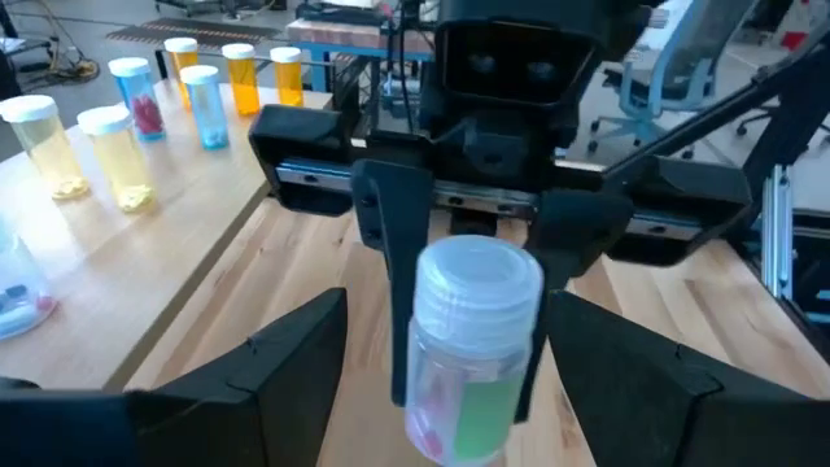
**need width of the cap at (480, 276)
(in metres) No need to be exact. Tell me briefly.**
Edge to edge, the cap at (480, 276) spans 0.03 metres.

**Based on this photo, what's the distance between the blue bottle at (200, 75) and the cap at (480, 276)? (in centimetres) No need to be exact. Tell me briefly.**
Going straight from the blue bottle at (200, 75) to the cap at (480, 276) covers 31 centimetres.

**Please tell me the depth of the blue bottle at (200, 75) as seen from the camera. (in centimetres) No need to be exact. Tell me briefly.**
The depth of the blue bottle at (200, 75) is 31 centimetres.

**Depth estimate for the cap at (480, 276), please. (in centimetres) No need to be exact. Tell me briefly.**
The cap at (480, 276) is at a depth of 10 centimetres.

